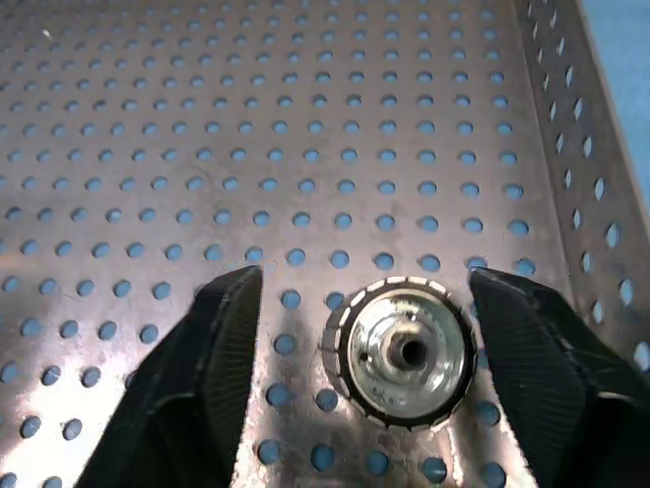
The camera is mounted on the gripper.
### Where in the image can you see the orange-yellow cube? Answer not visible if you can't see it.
not visible

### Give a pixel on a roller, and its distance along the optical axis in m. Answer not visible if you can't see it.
410,351, 0.120 m

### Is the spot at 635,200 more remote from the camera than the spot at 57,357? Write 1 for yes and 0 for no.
0

